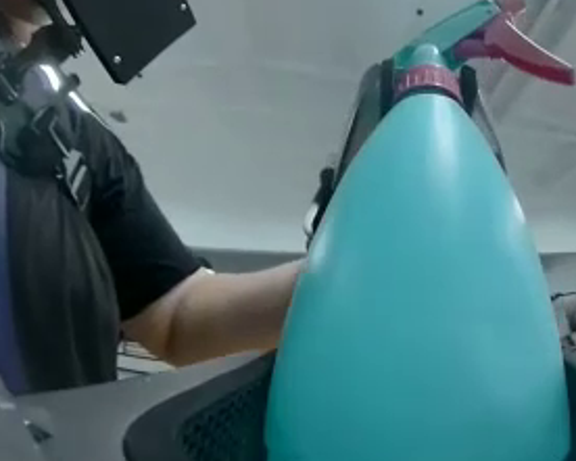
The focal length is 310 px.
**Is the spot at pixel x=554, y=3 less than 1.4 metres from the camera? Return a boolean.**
false

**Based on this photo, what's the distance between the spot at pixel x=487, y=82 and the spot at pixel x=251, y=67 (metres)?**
3.328

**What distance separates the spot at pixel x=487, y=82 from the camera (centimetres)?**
335.3

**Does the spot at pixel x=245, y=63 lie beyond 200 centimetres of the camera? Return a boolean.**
true

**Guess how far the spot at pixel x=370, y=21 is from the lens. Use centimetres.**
315.8

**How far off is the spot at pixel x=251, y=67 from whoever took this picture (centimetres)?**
436.5

